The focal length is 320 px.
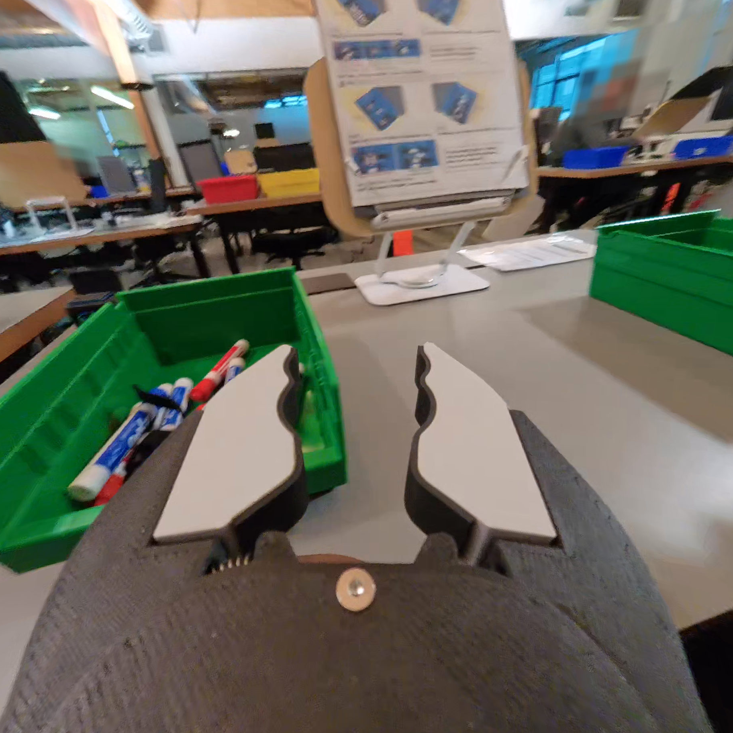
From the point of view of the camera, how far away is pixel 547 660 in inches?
1.70

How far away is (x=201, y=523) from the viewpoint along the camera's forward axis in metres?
0.06

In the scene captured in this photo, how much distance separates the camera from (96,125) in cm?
481.0

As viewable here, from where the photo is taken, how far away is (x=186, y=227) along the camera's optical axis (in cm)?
155.5

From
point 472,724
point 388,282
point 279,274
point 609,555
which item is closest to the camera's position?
point 472,724

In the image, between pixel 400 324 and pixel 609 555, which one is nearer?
pixel 609 555

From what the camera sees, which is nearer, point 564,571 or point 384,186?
point 564,571

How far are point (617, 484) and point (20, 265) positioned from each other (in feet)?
7.42

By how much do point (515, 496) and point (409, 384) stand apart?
29.5 centimetres

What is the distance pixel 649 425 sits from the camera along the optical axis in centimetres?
28.7

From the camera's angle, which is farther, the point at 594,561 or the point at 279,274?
the point at 279,274

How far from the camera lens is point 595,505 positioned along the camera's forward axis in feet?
0.22

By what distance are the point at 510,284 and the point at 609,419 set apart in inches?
14.25

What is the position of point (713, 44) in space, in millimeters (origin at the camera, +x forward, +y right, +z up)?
(4276, 4486, 4168)

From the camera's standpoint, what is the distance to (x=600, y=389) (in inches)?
13.01

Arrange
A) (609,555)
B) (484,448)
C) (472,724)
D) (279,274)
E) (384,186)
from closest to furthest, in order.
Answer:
(472,724) < (609,555) < (484,448) < (279,274) < (384,186)

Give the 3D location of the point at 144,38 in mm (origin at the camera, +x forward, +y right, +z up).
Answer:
(4672, -3220, 4770)

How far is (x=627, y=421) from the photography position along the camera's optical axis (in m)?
0.29

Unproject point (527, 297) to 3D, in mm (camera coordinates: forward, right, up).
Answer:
(538, 265, 114)

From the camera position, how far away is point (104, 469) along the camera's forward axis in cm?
24.0

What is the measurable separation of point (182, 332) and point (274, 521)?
0.42 m

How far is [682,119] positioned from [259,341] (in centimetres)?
310.5

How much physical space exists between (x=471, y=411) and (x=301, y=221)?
80.93 inches
